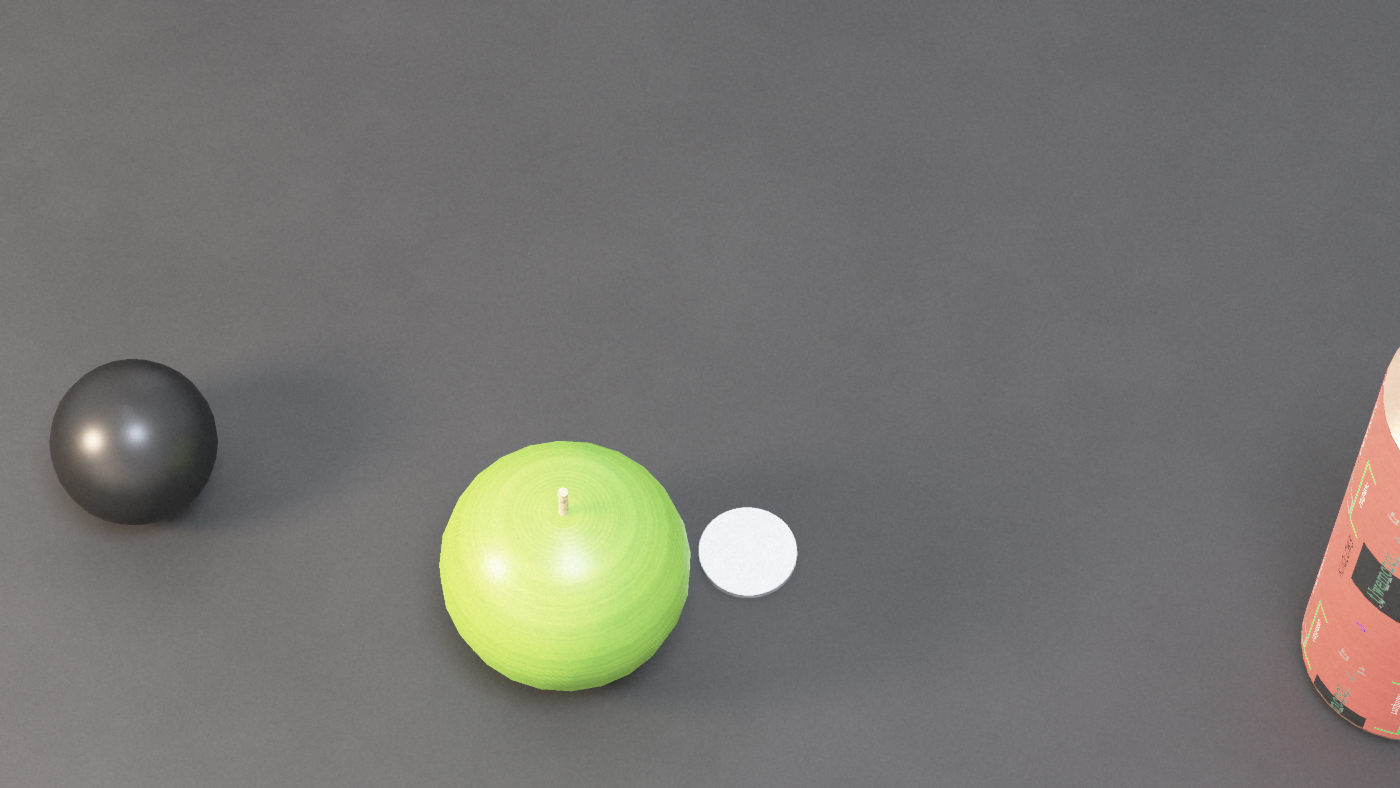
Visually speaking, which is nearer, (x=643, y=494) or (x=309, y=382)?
(x=643, y=494)

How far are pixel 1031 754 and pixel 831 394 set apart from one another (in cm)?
11.5

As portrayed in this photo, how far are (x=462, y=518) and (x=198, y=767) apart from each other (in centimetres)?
9.4

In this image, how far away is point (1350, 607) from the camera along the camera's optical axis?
94.5 centimetres

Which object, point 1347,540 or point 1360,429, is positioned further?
point 1360,429

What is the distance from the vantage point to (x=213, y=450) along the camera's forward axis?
995 mm

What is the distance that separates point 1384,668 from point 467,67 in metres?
0.311

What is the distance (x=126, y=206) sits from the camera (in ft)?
3.475

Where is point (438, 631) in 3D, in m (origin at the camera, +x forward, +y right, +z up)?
(0.997, -0.067, -0.061)

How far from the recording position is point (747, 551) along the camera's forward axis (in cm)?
100.8

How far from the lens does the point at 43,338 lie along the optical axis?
1.038 m

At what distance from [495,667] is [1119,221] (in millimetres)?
222

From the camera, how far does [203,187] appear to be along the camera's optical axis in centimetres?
106.3

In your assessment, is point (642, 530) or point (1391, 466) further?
point (642, 530)

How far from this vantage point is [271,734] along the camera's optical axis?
98.2 cm

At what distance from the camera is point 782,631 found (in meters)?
0.999

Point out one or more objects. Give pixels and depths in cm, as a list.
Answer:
- ball (133,442): 97.7 cm

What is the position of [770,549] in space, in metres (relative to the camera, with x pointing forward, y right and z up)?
(1.008, 0.018, -0.040)
